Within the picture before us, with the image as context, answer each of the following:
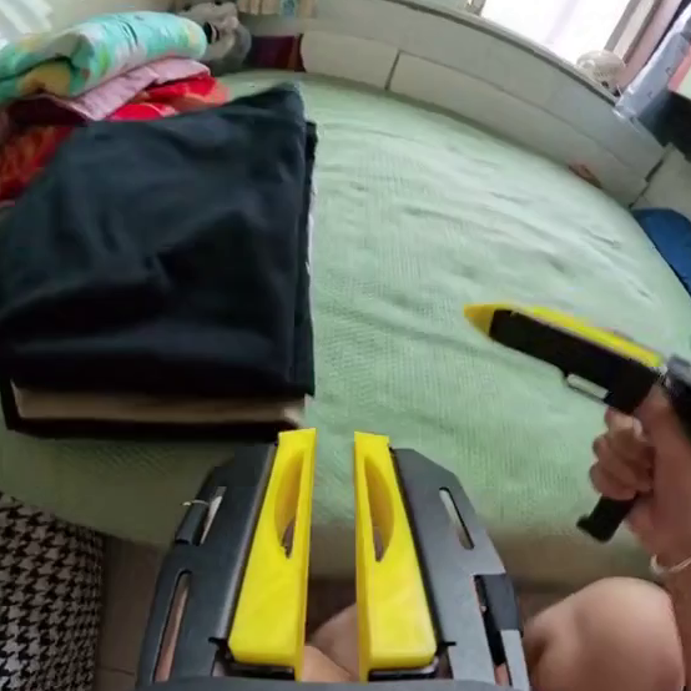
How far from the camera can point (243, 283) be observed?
14.41 inches

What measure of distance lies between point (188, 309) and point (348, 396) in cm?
21.5

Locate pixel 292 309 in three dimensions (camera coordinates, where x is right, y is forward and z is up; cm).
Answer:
(-5.7, 38.4, 4.0)

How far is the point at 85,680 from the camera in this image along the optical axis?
42.9 centimetres

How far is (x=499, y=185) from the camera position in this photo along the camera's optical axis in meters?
1.051

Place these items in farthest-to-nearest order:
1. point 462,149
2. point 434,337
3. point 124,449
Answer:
1. point 462,149
2. point 434,337
3. point 124,449

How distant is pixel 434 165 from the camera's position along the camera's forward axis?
3.260 feet

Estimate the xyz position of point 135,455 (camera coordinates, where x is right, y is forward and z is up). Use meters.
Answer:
(-0.239, 0.340, -0.110)

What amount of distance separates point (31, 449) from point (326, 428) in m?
0.362

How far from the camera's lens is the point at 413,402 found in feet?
1.488

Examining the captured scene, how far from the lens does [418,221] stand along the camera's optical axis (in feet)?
2.366

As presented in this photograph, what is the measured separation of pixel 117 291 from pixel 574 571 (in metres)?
0.673

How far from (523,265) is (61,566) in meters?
1.142

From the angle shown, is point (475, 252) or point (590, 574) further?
point (475, 252)

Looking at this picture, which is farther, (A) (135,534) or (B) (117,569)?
(B) (117,569)

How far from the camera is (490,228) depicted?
2.591ft

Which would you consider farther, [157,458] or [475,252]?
[475,252]

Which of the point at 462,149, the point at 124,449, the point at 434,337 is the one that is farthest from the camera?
the point at 462,149

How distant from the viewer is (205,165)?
0.423 metres

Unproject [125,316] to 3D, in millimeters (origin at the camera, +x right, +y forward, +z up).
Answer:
(-204, 299, 39)

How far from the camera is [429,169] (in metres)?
0.955

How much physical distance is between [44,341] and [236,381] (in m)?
0.190

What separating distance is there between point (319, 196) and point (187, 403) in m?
0.527
